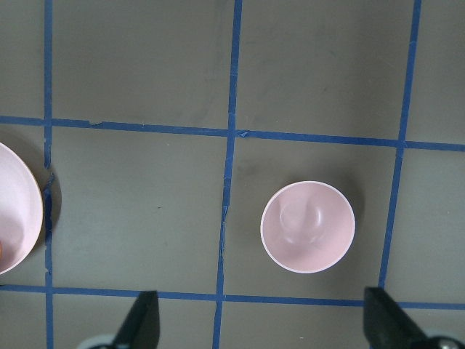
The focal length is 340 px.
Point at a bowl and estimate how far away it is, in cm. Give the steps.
Position in the image: (309, 226)
Endpoints: (308, 181), (308, 273)
Apparent size = 273 - 181 = 92 px
Physical size ≈ 11.8 cm
Depth = focal length * physical size / apparent size = 340 * 11.8 / 92 = 43.6 cm
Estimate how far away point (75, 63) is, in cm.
43.8
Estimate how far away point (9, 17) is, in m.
0.427
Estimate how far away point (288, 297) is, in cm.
49.4
